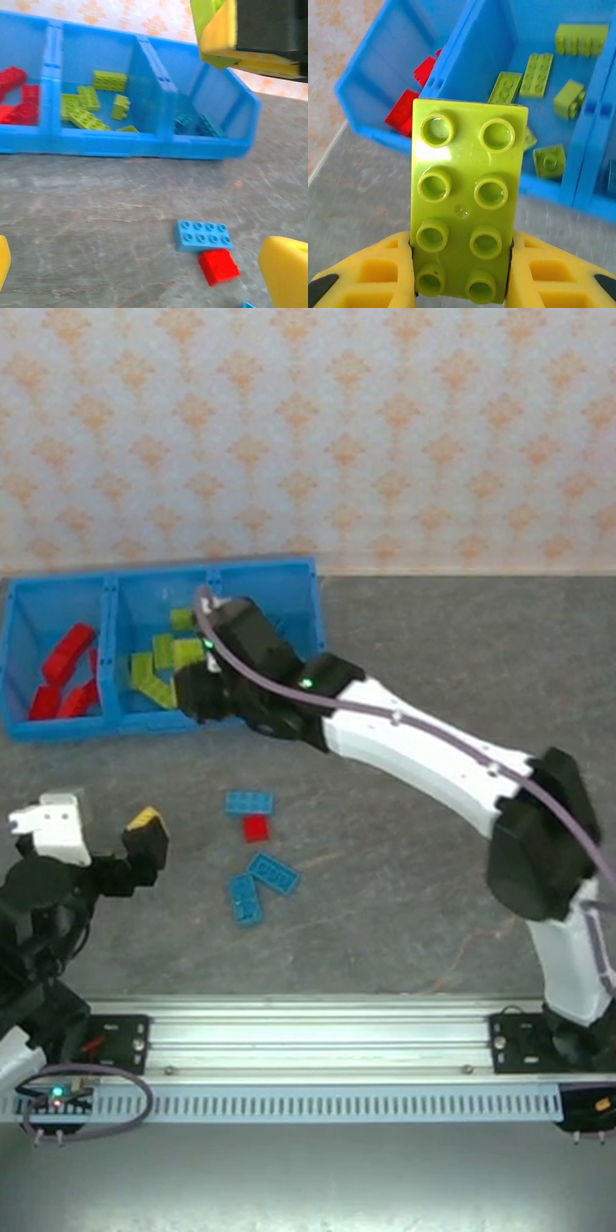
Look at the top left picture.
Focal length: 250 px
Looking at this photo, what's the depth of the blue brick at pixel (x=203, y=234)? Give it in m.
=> Maybe 0.301 metres.
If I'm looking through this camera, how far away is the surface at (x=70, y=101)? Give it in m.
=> Somewhere near 0.428 metres.
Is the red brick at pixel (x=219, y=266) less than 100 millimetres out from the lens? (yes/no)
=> No
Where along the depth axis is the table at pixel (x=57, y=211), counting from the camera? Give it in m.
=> Roughly 0.289 metres.
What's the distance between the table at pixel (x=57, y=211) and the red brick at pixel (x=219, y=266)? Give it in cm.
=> About 19.2 centimetres, straight-line.
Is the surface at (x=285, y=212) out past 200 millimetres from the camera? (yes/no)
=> Yes
